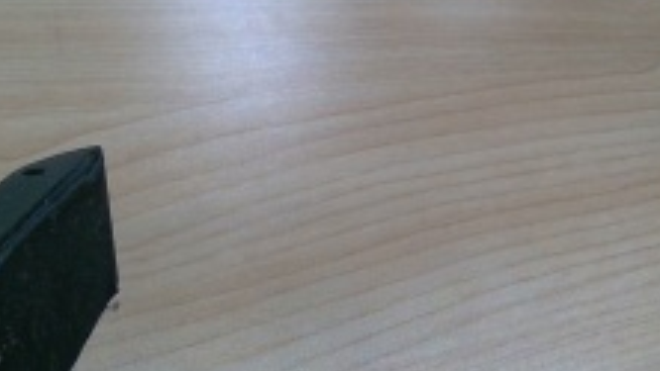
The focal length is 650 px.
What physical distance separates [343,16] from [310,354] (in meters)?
0.129

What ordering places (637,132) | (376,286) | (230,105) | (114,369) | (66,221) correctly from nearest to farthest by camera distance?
(66,221) → (114,369) → (376,286) → (230,105) → (637,132)

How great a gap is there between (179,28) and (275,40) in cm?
3.0

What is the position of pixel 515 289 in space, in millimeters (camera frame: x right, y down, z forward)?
(44, 25, 153)

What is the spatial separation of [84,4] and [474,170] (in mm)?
130

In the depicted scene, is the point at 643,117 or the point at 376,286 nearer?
the point at 376,286

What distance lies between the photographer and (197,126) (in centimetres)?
17.2

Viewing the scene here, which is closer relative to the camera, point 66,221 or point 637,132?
point 66,221

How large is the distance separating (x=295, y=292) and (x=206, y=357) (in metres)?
0.024

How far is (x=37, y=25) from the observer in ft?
0.619

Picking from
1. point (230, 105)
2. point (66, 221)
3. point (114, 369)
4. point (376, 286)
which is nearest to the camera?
point (66, 221)

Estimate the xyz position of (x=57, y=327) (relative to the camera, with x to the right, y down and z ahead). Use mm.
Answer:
(-33, 17, 79)

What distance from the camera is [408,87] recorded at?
0.658 feet

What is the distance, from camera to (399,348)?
13.7 centimetres

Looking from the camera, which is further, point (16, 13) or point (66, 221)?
point (16, 13)

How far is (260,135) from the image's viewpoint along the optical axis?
6.84 inches

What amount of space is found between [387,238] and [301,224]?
21 millimetres

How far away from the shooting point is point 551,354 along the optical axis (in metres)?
0.143

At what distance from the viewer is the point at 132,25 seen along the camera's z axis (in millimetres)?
197

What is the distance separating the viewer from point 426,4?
0.238 metres

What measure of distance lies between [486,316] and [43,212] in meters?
0.104

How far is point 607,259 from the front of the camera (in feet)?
0.544

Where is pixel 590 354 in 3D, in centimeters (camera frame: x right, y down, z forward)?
(5.8, 3.8, 14.4)
